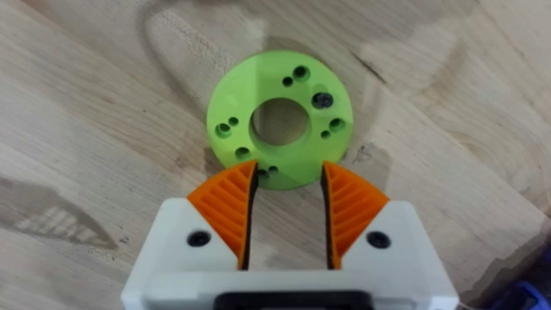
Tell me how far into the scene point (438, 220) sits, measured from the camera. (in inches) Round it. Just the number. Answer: 10
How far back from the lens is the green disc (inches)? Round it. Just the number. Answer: 8
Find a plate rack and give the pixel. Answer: Not visible.
